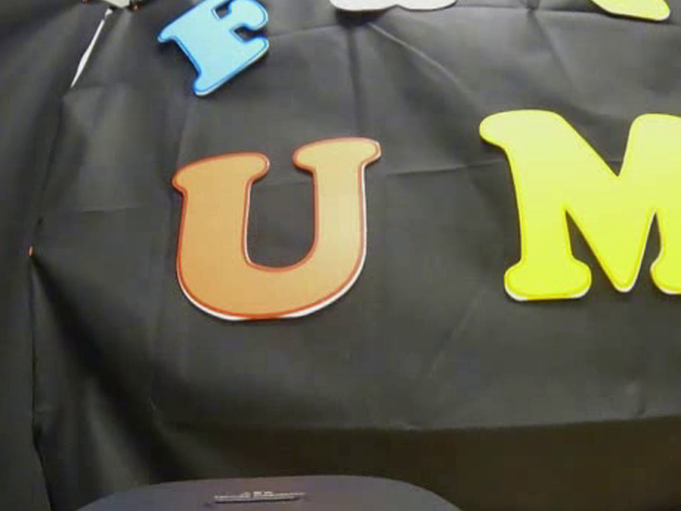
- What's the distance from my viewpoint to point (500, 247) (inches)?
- 21.4 inches
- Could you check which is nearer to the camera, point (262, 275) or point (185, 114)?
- point (262, 275)
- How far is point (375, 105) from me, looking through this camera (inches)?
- 25.9 inches
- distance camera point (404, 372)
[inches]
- 20.3 inches
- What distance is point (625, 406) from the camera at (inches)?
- 17.6 inches
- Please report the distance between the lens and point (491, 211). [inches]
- 22.0 inches
